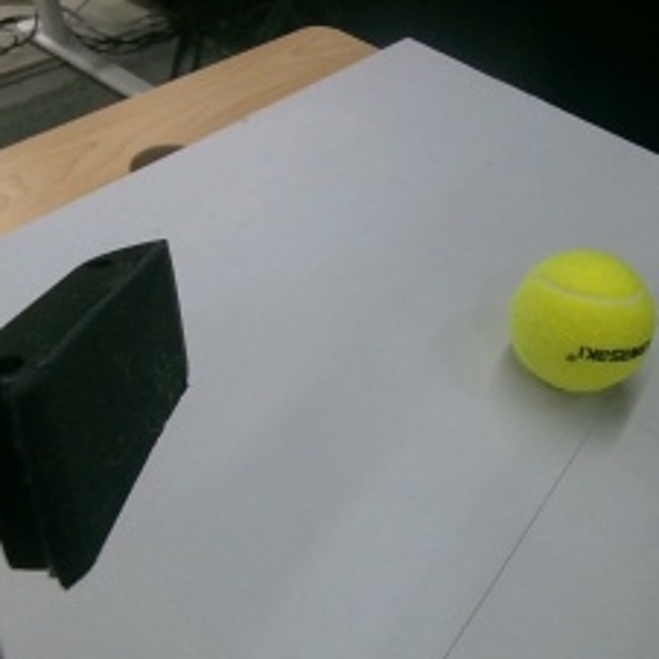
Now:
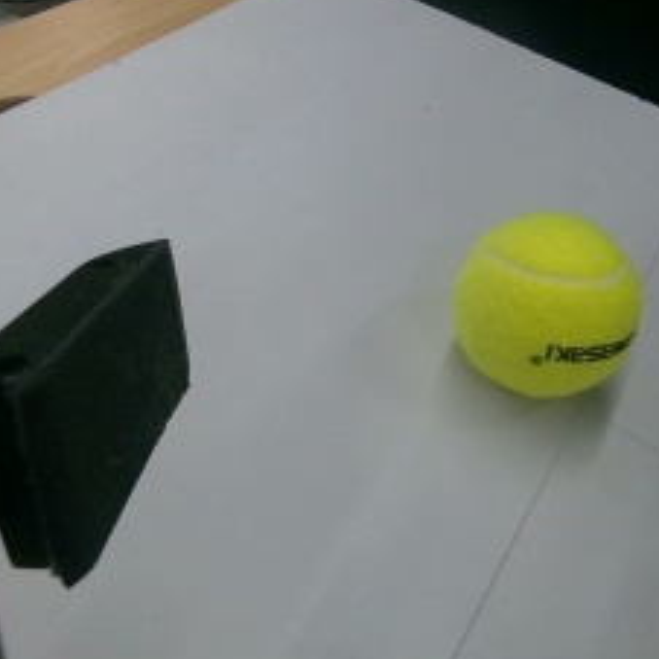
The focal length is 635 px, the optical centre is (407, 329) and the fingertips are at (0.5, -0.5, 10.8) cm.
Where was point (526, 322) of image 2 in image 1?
[564, 329]
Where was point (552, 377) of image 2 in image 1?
[584, 373]
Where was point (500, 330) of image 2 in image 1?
[544, 335]
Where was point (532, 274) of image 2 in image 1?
[570, 293]
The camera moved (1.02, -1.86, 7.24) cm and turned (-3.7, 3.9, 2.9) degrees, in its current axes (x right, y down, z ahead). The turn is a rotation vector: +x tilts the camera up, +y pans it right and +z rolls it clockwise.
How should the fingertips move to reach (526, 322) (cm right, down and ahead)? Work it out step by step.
Match in image 1: (564, 329)
Lens distortion: small
Without the rotation = (564, 329) rotated by (3.7, -3.9, -2.9) degrees = (518, 281)
Disparity in y = 281 - 322 = -41 px
Pixels from centre = 281 - 329 = -48 px
Depth = (focal length × move down - pixels from centre × move ahead) / disparity = (635 × (-1.86) - (-48) × 7.24) / (-41) = (-1181.1 - (-347.52)) / (-41) = -833.58 / (-41) = 20.3 cm
Right of the camera = (x - centre x) × depth / focal length = (526 - 407) × 20.3 / 635 = 3.8 cm
Down from the camera = (y - centre y) × depth / focal length = (322 - 329) × 20.3 / 635 = -0.2 cm
From the fingertips = (right, down, depth) - fingertips = (3.8, -0.2, 20.3) - (0.5, -0.5, 10.8) = (3.3, 0.3, 9.5) cm
Is that point where the fingertips would close? no
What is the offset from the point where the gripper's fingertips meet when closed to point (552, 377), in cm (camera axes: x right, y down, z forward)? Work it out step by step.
Match in image 1: (584, 373)
Lens distortion: small
Without the rotation = (584, 373) rotated by (3.7, -3.9, -2.9) degrees = (539, 324)
Disparity in y = 324 - 377 = -53 px
Pixels from centre = 324 - 329 = -5 px
Depth = (focal length × move down - pixels from centre × move ahead) / disparity = (635 × (-1.86) - (-5) × 7.24) / (-53) = (-1181.1 - (-36.2)) / (-53) = -1144.9 / (-53) = 21.6 cm
Right of the camera = (x - centre x) × depth / focal length = (552 - 407) × 21.6 / 635 = 4.9 cm
Down from the camera = (y - centre y) × depth / focal length = (377 - 329) × 21.6 / 635 = 1.6 cm
From the fingertips = (right, down, depth) - fingertips = (4.9, 1.6, 21.6) - (0.5, -0.5, 10.8) = (4.4, 2.1, 10.8) cm
Is that point where the fingertips would close? no
